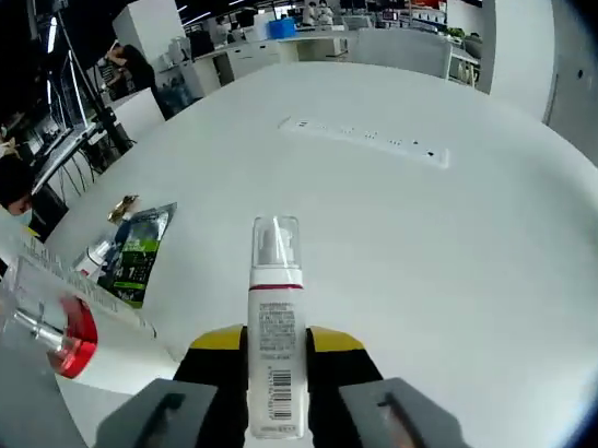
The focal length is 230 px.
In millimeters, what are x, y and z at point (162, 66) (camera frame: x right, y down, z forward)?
(-2213, -2681, 2658)

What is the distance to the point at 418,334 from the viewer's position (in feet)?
0.504

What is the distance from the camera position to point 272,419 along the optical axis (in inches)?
2.98

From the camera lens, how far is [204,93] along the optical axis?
9.399 feet

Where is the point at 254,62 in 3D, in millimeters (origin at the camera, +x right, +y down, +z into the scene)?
(-474, -1860, 2135)

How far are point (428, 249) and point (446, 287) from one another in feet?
0.143

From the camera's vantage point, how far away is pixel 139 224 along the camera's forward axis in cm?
27.9

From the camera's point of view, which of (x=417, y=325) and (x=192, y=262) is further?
(x=192, y=262)

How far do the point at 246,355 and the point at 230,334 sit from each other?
0.041ft

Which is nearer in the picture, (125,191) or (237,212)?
(237,212)

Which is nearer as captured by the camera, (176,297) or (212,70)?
(176,297)

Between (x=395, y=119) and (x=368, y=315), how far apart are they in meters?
0.354

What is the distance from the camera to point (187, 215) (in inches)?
10.94

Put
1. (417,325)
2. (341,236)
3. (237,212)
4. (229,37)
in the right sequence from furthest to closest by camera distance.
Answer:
(229,37)
(237,212)
(341,236)
(417,325)

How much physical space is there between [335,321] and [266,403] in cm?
10.4

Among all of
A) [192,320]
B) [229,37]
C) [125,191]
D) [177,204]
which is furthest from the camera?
[229,37]

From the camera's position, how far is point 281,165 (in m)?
0.315

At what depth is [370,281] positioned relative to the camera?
19.2 centimetres

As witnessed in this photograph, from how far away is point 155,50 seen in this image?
2.425m

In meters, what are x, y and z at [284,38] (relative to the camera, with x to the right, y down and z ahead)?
(-0.100, -1.925, 1.813)

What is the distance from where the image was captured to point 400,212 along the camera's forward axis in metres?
0.235

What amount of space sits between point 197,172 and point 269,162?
12.3 cm

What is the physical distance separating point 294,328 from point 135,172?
493mm
